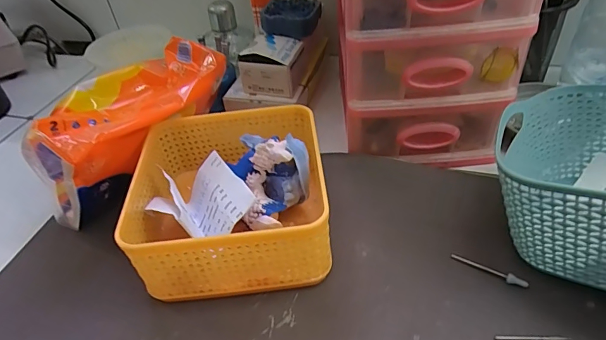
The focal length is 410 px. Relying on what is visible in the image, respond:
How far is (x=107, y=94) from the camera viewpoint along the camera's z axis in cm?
33.5

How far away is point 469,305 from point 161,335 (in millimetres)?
198

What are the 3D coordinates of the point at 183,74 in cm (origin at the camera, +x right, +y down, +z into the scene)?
(-10.4, -8.3, 35.9)

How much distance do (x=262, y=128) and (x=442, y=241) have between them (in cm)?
16.6

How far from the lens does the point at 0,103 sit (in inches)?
19.09

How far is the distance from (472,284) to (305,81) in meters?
0.257

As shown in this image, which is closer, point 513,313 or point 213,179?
point 513,313

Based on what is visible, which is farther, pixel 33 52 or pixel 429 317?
pixel 33 52

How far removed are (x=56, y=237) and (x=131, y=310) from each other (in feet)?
0.354

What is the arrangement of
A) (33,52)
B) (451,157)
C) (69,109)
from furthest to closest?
(33,52)
(451,157)
(69,109)

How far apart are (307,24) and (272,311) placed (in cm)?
27.5

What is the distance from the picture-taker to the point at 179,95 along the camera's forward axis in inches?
13.07

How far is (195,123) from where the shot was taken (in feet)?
1.099

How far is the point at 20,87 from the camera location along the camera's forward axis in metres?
0.543

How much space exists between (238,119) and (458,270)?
0.658 feet

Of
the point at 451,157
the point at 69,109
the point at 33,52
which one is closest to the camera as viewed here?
the point at 69,109

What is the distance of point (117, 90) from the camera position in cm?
34.1

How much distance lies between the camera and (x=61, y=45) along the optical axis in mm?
628

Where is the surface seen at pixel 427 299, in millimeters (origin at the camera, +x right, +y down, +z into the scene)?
(81, 85, 269)

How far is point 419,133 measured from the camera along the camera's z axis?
336 millimetres

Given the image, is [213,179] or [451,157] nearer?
[213,179]

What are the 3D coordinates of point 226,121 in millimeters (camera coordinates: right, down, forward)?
(-62, -40, 335)

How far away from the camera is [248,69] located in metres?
0.400
